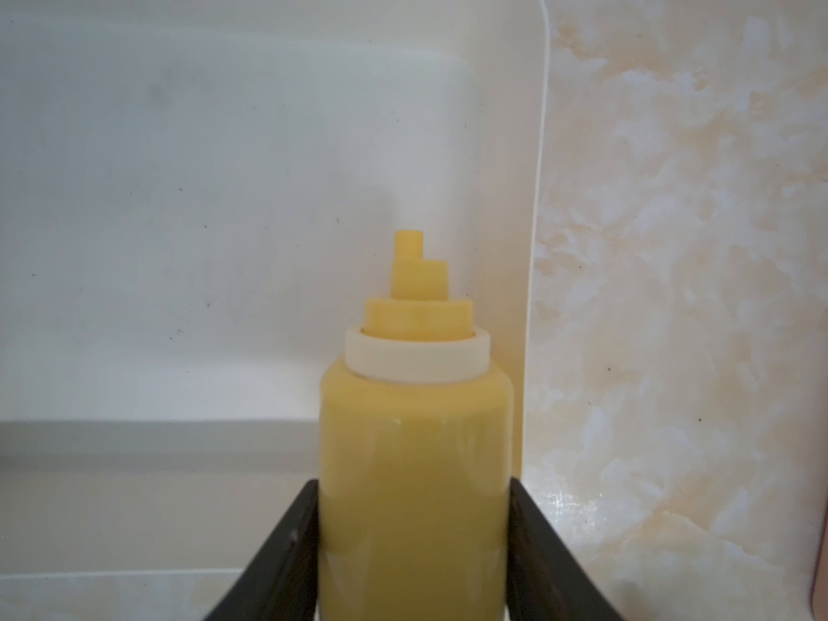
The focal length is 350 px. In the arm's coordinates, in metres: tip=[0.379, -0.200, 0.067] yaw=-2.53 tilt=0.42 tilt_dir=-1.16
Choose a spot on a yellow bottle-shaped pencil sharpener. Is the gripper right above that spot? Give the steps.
Yellow bottle-shaped pencil sharpener: at (414, 457)
Spot straight below the gripper: (415, 500)
Gap right in the image ≈ -0.003 m
Gap up in the image ≈ 0.025 m
Image right, in the arm's axes = (cos(yaw), sin(yaw)) = (cos(-2.53), sin(-2.53)) = (-0.819, -0.574)
Image up, in the arm's axes = (-sin(yaw), cos(yaw)) = (0.574, -0.819)
Move = gap right × image right + gap up × image up = -0.003 × (-0.819, -0.574) + 0.025 × (0.574, -0.819) = (0.017, -0.019) m
New position = tip + move = (0.379, -0.200) + (0.017, -0.019) = (0.396, -0.219) m
Distance to move = √(0.017² + (-0.019)²) = 0.025 m
Lined up (within 0.02 m)? 0.025 ≥ 0.02, so no
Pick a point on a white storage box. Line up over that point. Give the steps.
White storage box: at (190, 188)
Spot straight below the gripper: (415, 500)
Gap right in the image ≈ -0.083 m
Gap up in the image ≈ 0.091 m
Image right, in the arm's axes = (cos(yaw), sin(yaw)) = (cos(-2.53), sin(-2.53)) = (-0.819, -0.574)
Image up, in the arm's axes = (-sin(yaw), cos(yaw)) = (0.574, -0.819)
Move = gap right × image right + gap up × image up = -0.083 × (-0.819, -0.574) + 0.091 × (0.574, -0.819) = (0.120, -0.027) m
New position = tip + move = (0.379, -0.200) + (0.120, -0.027) = (0.499, -0.227) m
Distance to move = √(0.120² + (-0.027)²) = 0.123 m
Lined up to begin with (within 0.02 m)? 0.123 ≥ 0.02, so no
